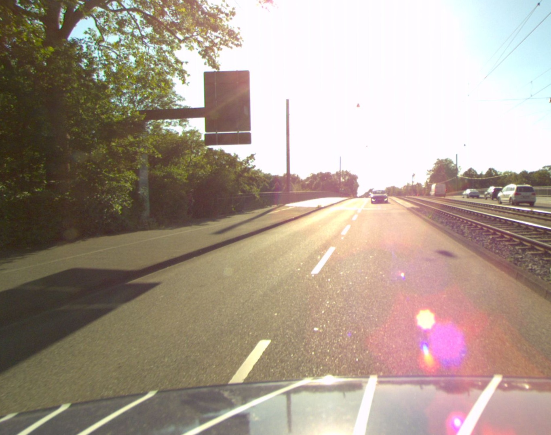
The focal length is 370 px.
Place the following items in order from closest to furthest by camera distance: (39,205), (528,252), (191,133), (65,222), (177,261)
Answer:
(528,252) → (177,261) → (39,205) → (65,222) → (191,133)

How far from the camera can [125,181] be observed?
1412cm

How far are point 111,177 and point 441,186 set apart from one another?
5631 cm

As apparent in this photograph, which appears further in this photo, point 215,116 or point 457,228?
point 215,116

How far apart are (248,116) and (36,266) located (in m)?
8.89

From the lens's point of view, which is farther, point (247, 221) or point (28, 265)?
point (247, 221)

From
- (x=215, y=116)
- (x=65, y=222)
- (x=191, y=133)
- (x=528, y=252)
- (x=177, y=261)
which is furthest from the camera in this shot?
(x=191, y=133)

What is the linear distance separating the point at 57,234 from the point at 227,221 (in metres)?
8.22

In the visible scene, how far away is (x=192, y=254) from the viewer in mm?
10292

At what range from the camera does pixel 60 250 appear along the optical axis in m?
11.5

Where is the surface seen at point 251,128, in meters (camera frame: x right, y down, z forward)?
(-0.81, -3.67, 15.72)

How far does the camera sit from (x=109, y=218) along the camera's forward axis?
14055mm

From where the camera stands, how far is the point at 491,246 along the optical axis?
26.7ft

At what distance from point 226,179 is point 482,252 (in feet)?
58.3

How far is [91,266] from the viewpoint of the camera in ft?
30.2

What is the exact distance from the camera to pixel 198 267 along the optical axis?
927cm

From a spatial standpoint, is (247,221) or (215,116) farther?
(247,221)

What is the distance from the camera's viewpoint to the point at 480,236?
992 centimetres

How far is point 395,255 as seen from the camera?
27.8 ft

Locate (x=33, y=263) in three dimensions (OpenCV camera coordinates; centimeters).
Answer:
(-495, 95, 976)

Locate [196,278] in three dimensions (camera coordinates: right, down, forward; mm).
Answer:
(-1414, 1194, 8093)

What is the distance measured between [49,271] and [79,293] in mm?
2174

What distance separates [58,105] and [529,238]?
1383 cm
